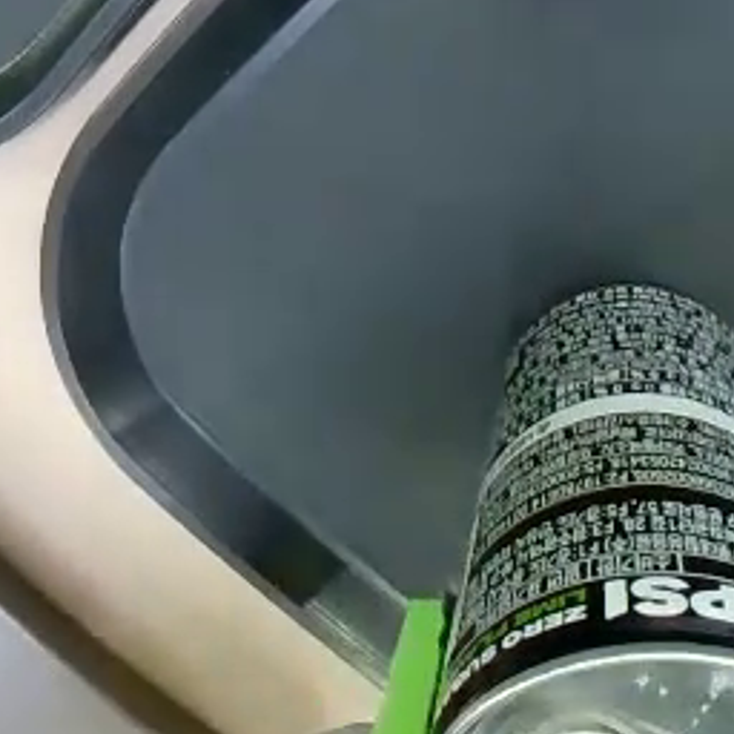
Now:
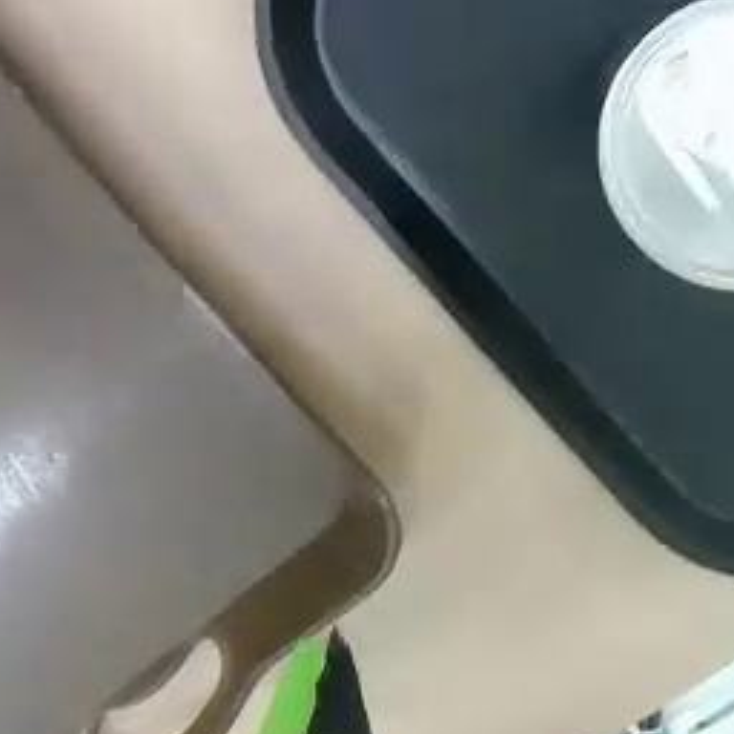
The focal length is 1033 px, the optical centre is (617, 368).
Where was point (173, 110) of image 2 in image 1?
out of view
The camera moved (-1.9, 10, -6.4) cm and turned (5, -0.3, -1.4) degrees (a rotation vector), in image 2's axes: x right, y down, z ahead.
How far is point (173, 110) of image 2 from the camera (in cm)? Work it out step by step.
Same point in image 1: out of view, so can't triangulate
Estimated depth ~ 28.5 cm
